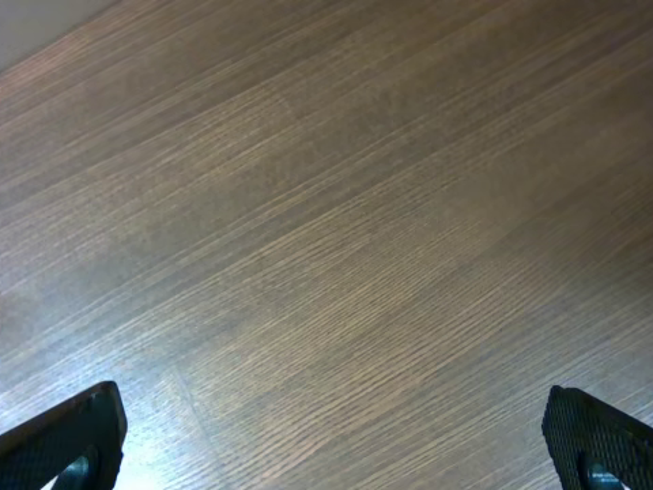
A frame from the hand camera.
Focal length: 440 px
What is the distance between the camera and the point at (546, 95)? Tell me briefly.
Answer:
Its depth is about 32.0 cm.
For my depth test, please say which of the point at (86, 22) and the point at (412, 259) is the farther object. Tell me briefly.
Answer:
the point at (86, 22)
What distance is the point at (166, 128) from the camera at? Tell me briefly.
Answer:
Maybe 34.6 cm.
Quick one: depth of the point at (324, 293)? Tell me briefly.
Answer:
I'd estimate 31.1 cm.
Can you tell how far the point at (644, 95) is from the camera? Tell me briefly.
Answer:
About 31.3 cm.
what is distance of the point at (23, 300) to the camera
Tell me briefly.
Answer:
That's 33.3 cm.
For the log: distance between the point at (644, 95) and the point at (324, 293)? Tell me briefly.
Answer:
The distance is about 27.6 cm.
